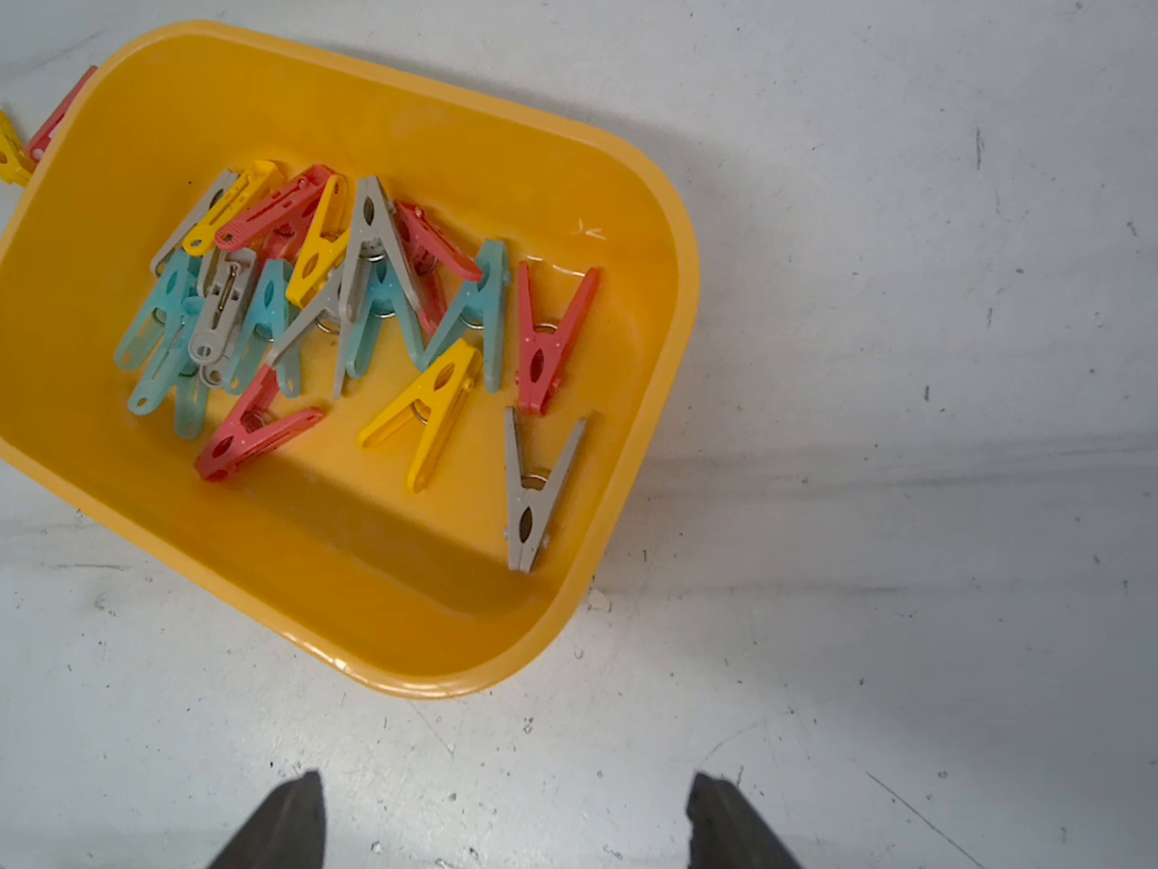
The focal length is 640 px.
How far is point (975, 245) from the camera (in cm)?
22.1
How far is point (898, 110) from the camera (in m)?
0.236
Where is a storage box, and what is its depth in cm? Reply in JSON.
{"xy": [367, 562], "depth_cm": 24.9}
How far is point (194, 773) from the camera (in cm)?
25.4
